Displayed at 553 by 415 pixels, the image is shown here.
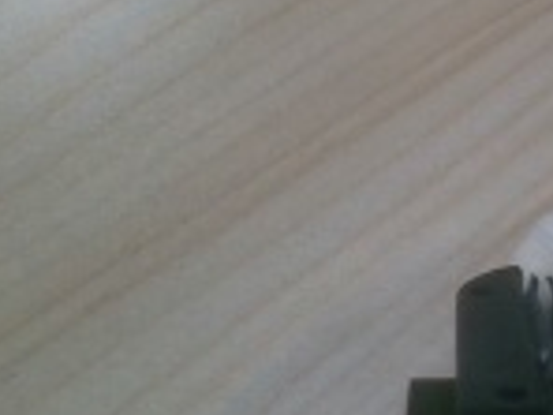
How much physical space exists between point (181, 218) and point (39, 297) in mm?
22

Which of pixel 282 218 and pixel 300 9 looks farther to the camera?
pixel 300 9

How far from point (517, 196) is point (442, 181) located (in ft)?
0.040

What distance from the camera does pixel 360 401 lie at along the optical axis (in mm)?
111

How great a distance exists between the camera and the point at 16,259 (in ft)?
0.414

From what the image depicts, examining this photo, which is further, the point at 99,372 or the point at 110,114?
the point at 110,114

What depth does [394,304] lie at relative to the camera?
118 mm

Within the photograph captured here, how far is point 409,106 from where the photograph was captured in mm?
138

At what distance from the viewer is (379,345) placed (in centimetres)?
11.5

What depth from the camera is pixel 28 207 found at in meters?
0.131

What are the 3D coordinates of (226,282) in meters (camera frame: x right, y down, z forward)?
(-0.007, 0.011, 0.122)

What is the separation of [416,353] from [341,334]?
0.011 metres

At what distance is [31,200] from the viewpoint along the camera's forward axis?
132 mm

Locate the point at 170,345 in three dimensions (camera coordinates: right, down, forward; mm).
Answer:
(-14, 19, 117)

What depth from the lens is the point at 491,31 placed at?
146mm

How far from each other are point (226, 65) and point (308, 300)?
1.82 inches

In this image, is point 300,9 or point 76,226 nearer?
point 76,226

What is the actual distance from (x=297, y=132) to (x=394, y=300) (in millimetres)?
34

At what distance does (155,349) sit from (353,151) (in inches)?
1.72

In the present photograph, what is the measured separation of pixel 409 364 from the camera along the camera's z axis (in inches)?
4.45

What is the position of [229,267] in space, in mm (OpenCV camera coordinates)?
(-6, 9, 123)
